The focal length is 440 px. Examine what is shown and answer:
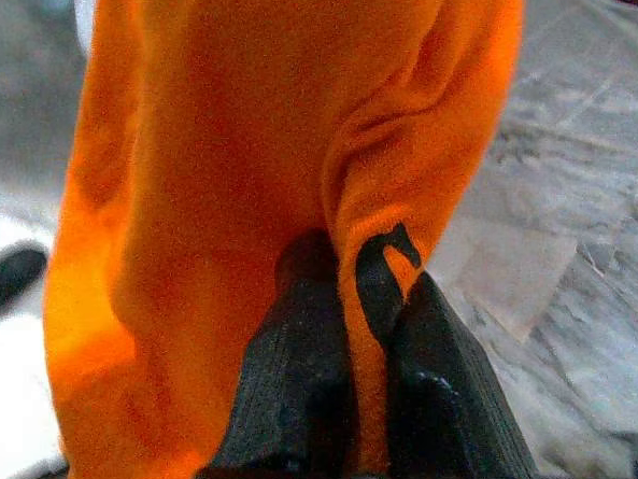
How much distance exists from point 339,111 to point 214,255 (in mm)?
44

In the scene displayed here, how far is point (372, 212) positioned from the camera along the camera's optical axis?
0.219 feet

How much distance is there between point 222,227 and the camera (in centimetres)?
9.3

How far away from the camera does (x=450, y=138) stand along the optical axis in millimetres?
71

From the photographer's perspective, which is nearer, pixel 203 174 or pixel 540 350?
pixel 203 174

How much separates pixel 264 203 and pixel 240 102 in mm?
20

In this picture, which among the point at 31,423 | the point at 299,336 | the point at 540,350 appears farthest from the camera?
the point at 540,350

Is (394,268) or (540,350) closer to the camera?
(394,268)

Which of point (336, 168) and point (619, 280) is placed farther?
point (619, 280)

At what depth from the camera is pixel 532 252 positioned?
3.277 ft

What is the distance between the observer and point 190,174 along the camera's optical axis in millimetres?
88

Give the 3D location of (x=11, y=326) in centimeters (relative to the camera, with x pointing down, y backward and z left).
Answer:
(13.5, -67.2, 47.6)

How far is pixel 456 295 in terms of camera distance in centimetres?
90.8

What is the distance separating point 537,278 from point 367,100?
1.039m

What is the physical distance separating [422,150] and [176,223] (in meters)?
0.055

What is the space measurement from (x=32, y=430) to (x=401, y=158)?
2.532ft

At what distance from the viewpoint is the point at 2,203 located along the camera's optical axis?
71.7 centimetres

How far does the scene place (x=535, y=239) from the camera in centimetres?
101.3

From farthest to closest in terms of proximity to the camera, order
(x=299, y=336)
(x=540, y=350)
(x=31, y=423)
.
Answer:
(x=540, y=350), (x=31, y=423), (x=299, y=336)

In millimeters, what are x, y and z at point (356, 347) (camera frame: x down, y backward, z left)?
(15, -61, -5)

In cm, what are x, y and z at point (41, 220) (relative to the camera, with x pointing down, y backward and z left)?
(-3.2, -72.6, 46.5)

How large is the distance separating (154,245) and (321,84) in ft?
0.176

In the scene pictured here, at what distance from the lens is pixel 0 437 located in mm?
626
